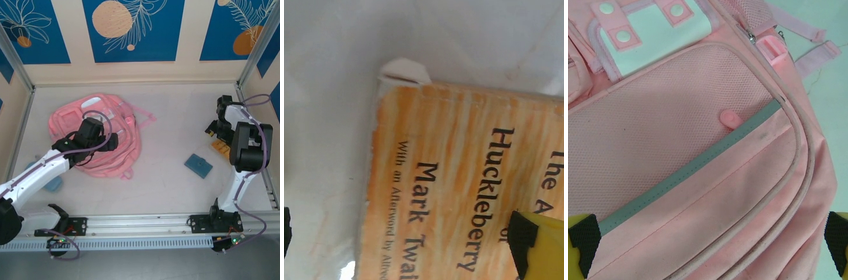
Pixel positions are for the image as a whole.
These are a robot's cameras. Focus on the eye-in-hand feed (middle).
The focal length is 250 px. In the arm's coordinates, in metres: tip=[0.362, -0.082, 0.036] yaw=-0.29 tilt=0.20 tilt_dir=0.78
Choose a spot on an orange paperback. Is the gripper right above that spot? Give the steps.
Orange paperback: pixel (461, 184)
Going straight down, the gripper lands at: (399, 222)
Gap right in the picture ≈ 0.022 m
Gap up in the picture ≈ 0.017 m
Picture right, in the arm's axes = (cos(yaw), sin(yaw)) = (cos(-0.29), sin(-0.29)) = (0.958, -0.286)
Picture up, in the arm's axes = (-sin(yaw), cos(yaw)) = (0.286, 0.958)
Move = gap right × picture right + gap up × picture up = 0.022 × (0.958, -0.286) + 0.017 × (0.286, 0.958) = (0.026, 0.010) m
New position = tip + move = (0.362, -0.082) + (0.026, 0.010) = (0.388, -0.072) m
Length of the move = √(0.026² + 0.010²) = 0.028 m
Lined up (within 0.02 m)? 0.028 ≥ 0.02, so no
